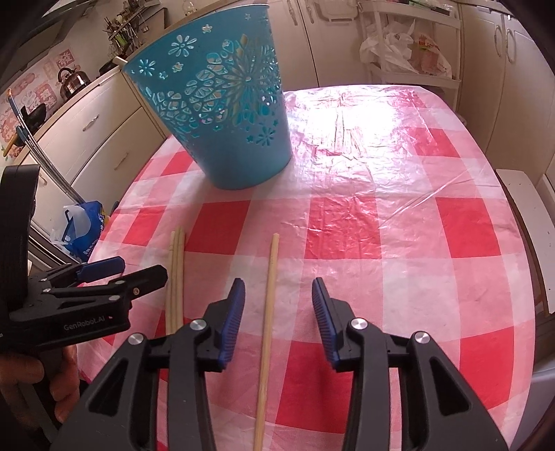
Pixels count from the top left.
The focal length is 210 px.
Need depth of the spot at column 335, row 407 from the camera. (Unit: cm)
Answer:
8.9cm
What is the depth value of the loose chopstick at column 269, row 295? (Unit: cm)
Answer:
14.1cm
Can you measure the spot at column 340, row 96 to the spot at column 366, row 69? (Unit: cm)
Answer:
75.8cm
